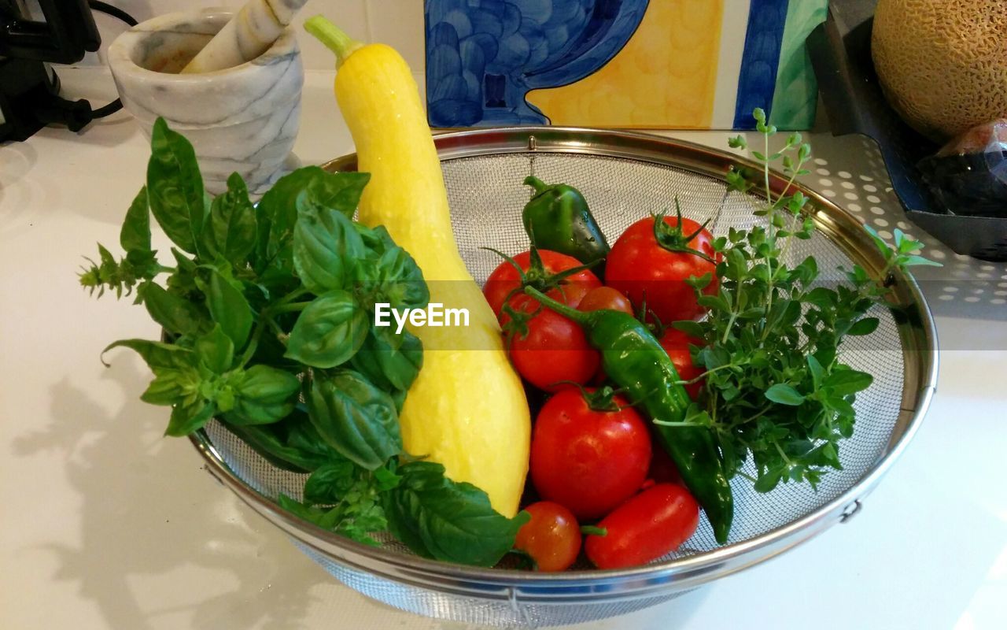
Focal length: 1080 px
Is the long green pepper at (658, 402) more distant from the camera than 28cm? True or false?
true
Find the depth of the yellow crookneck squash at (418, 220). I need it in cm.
56.5cm
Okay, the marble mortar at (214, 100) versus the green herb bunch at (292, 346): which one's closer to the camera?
the green herb bunch
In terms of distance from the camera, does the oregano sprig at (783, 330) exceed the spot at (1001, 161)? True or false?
false
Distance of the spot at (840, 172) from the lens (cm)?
79.2cm
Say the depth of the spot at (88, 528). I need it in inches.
22.0in
